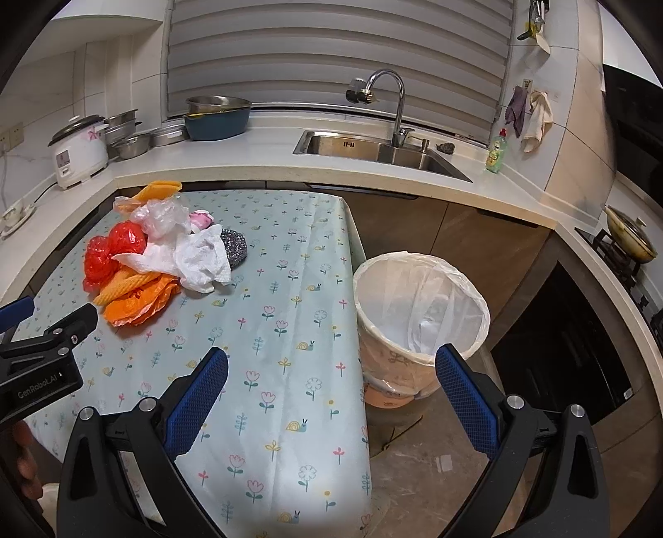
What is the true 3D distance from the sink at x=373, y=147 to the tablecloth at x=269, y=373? about 101.3cm
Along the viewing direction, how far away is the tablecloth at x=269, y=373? about 26.4cm
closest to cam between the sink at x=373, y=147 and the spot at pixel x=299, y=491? the spot at pixel x=299, y=491
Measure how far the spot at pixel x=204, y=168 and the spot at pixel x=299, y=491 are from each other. about 68.4cm
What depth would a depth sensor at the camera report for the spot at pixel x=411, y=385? about 38.6cm
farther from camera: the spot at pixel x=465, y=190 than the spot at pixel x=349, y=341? yes
